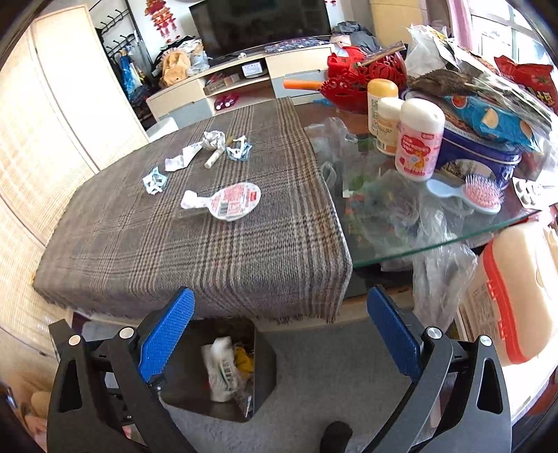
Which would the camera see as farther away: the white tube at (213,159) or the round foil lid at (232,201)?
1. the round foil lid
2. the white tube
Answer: 2. the white tube
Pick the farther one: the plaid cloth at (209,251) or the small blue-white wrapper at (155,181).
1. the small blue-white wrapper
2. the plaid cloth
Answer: 1. the small blue-white wrapper
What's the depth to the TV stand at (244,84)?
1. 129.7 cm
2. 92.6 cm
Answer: 1. 129.7 cm
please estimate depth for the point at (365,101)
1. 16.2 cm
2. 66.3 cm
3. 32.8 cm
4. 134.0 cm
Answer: 3. 32.8 cm
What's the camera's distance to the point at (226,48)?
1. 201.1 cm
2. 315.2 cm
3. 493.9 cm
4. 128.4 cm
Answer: 4. 128.4 cm
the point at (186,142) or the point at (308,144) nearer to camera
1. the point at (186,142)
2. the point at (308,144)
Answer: 2. the point at (308,144)
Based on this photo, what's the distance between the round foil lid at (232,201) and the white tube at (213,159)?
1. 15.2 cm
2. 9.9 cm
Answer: 1. 15.2 cm
